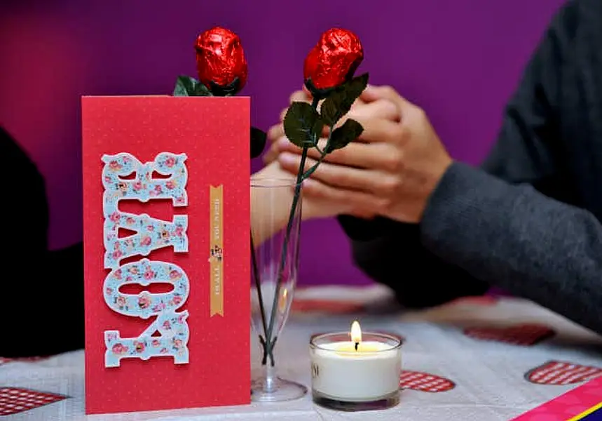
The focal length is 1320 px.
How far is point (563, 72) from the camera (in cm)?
140.0
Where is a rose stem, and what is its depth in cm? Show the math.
Pixel: (284, 251)
Edges: (273, 365), (313, 99)
Size in the image = sqrt((313 - 273)^2 + (365 - 99)^2) = 269 px
True size ≈ 19.8 cm
Depth = focal length * true size / size in the image = 1320 * 19.8 / 269 = 97.2 cm
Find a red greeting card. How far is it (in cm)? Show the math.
Pixel: (166, 253)
Edges: (166, 96), (166, 408)
Size in the image = 408 - 96 = 312 px
True size ≈ 21.9 cm
Depth = focal length * true size / size in the image = 1320 * 21.9 / 312 = 92.7 cm
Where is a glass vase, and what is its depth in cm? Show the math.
Pixel: (274, 276)
Edges: (272, 400), (274, 179)
Size in the image = sqrt((274 - 272)^2 + (400 - 179)^2) = 221 px
True size ≈ 16.1 cm
Depth = focal length * true size / size in the image = 1320 * 16.1 / 221 = 96.2 cm
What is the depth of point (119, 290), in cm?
92.1
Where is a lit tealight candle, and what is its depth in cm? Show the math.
Pixel: (355, 370)
Edges: (311, 368), (400, 372)
Size in the image = sqrt((400 - 311)^2 + (372 - 368)^2) = 89 px
True size ≈ 6.3 cm
Depth = focal length * true size / size in the image = 1320 * 6.3 / 89 = 93.4 cm
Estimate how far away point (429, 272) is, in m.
1.33
